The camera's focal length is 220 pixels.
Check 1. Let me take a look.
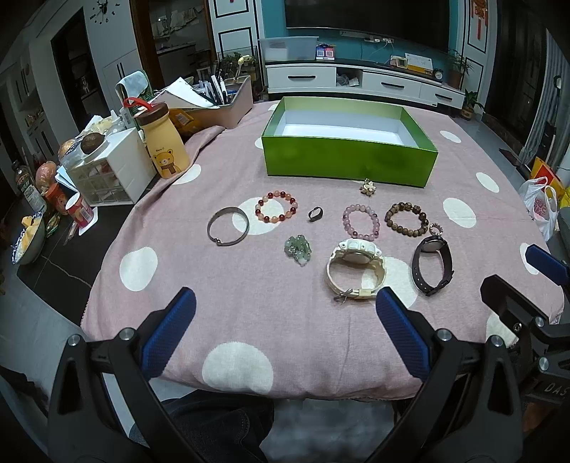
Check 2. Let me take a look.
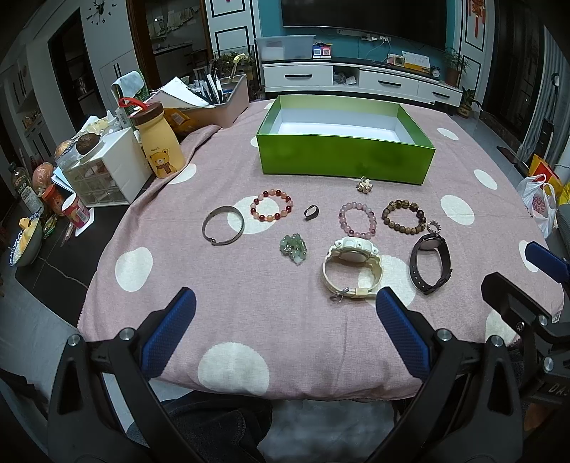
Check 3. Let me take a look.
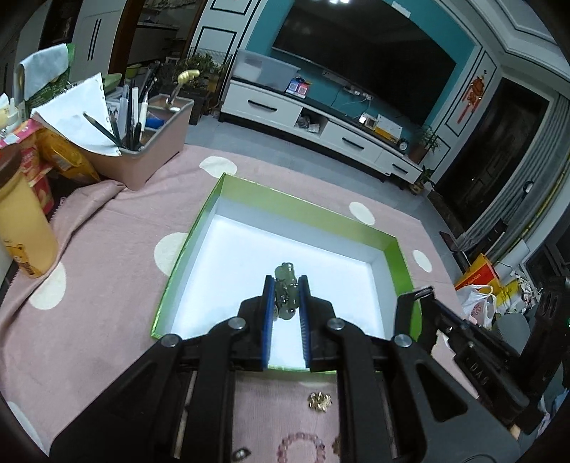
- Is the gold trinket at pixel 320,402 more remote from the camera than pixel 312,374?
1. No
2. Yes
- 1.
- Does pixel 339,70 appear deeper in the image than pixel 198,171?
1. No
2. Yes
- 2.
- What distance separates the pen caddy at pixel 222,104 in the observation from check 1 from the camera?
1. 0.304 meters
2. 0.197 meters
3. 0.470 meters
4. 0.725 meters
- 3.
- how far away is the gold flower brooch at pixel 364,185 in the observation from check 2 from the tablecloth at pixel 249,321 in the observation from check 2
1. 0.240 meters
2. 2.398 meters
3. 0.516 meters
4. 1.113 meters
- 1.
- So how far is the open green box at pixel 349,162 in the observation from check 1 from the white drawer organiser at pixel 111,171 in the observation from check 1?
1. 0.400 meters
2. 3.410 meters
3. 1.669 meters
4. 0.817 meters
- 1.
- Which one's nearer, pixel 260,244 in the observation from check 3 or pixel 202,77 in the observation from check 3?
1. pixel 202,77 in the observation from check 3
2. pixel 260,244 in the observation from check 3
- 2.
